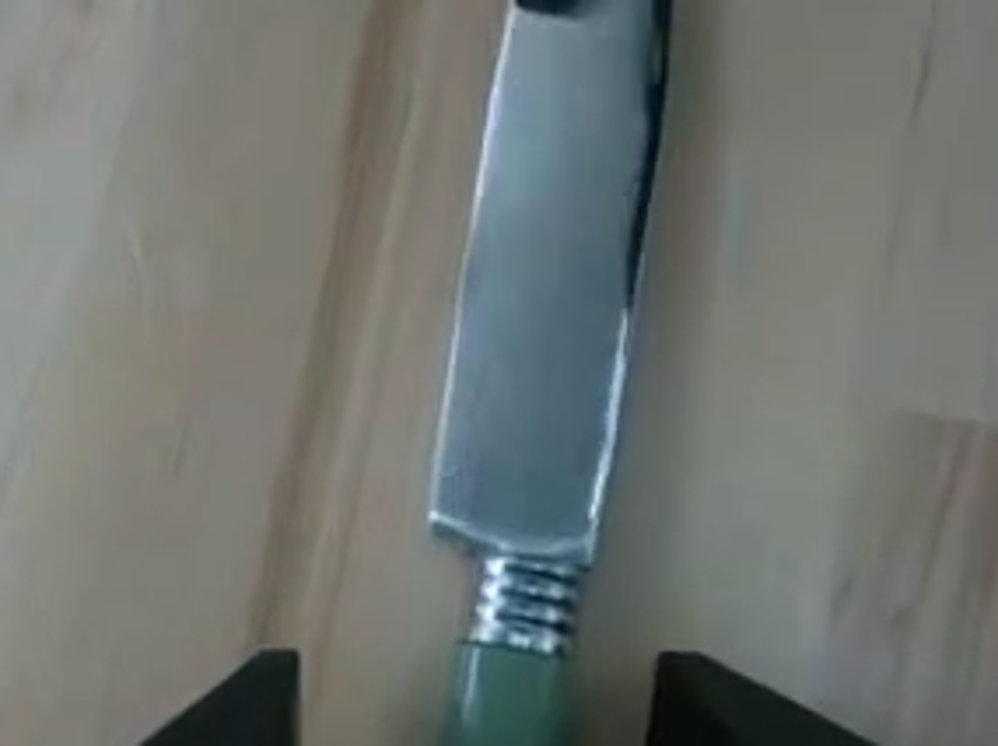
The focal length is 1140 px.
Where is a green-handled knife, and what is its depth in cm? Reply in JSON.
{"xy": [569, 145], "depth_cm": 11.0}
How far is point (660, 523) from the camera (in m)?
0.107
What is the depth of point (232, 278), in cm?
12.1
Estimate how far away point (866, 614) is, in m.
0.101
